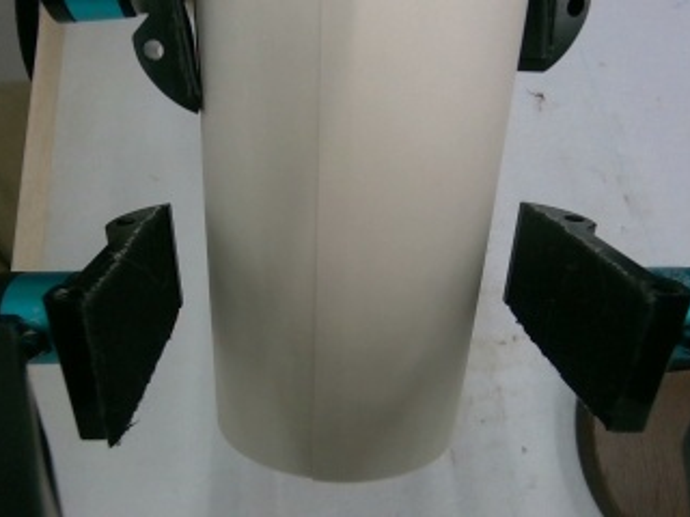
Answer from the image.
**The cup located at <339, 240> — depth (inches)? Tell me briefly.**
Measured from the camera, the cup located at <339, 240> is 2.8 in away.

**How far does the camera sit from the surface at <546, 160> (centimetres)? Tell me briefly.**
Seen from the camera, the surface at <546, 160> lies at a depth of 26.6 cm.

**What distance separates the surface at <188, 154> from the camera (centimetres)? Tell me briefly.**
Along the camera's viewing axis, the surface at <188, 154> is 21.6 cm out.

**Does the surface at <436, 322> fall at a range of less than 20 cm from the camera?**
Yep.

